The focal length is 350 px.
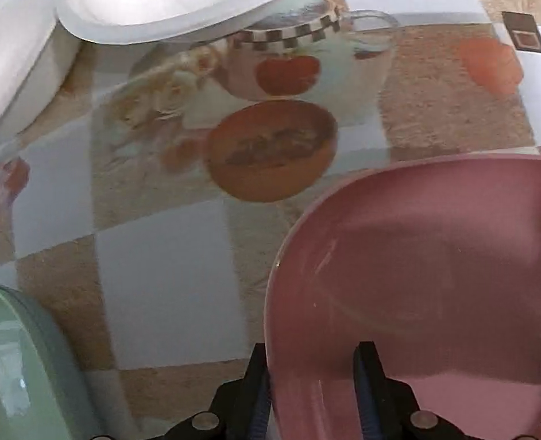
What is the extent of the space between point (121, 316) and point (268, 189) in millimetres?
85

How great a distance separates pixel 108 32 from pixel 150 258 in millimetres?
93

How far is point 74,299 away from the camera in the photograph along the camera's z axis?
15.1 cm

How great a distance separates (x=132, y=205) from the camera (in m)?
0.15

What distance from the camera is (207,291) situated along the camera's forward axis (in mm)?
137

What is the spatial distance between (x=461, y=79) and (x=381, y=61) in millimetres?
35

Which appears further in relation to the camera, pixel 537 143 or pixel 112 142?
pixel 112 142

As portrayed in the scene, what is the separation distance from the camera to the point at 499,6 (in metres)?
0.12

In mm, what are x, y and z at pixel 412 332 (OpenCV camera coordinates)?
(51, 40, 116)

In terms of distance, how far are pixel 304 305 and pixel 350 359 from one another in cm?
2.7

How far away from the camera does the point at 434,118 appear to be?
0.411 feet

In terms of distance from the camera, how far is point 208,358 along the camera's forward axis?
0.13m

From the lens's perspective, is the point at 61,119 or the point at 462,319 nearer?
the point at 462,319

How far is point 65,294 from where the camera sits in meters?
0.15

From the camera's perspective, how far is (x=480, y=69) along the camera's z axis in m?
0.12

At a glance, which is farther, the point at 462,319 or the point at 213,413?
the point at 462,319

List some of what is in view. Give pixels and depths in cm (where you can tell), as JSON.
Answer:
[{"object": "pink squarish plate", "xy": [460, 270], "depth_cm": 11.5}, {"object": "green plate", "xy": [1, 391]}, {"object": "checkered cloth", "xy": [437, 64], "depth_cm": 12.7}]

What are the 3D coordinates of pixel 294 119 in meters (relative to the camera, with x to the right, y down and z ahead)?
(0.009, -0.040, 0.137)
